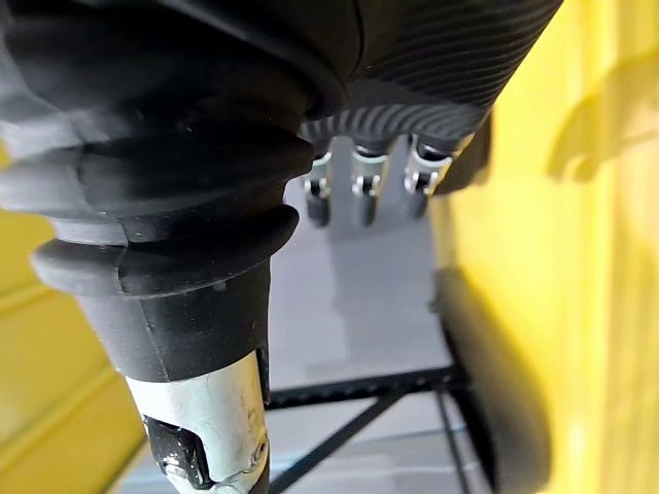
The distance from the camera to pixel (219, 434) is 3.6 inches.
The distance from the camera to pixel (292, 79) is 2.5 inches.
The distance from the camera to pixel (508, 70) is 3.6 inches.
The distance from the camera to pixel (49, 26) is 1.5 inches.
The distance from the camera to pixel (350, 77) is 3.0 inches.
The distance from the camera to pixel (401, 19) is 2.7 inches.
